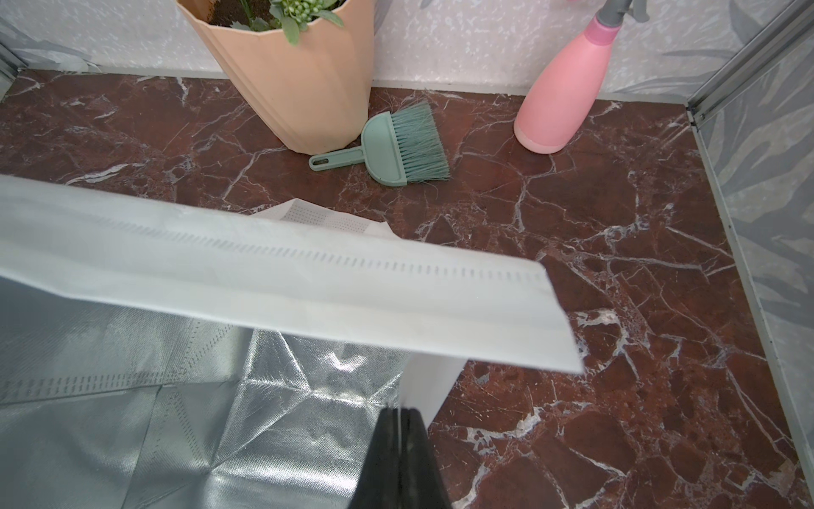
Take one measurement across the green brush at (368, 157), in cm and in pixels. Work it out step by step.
Real size ≈ 18.0 cm
Opposite edges: (320, 170), (439, 139)
Size in the image = √((439 - 320)² + (170 - 139)²) = 123 px
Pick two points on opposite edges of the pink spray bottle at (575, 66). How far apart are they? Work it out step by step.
Real size ≈ 6.1 cm
Opposite edges: (556, 55), (601, 83)
Size in the image = √((601 - 556)² + (83 - 55)²) = 53 px
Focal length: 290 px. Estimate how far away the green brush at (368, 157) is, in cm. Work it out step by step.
Distance from the camera = focal length × real size / size in the image = 290 × 18.0 / 123 = 42.4 cm
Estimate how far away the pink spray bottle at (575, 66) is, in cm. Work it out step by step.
Distance from the camera = focal length × real size / size in the image = 290 × 6.1 / 53 = 33.4 cm
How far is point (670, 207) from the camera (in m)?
0.40
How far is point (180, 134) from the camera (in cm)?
44.1
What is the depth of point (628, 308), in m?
0.35
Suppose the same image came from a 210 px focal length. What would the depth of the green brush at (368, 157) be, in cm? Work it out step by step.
Distance from the camera = focal length × real size / size in the image = 210 × 18.0 / 123 = 30.7 cm
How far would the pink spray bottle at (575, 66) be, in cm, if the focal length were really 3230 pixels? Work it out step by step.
Distance from the camera = focal length × real size / size in the image = 3230 × 6.1 / 53 = 371.8 cm
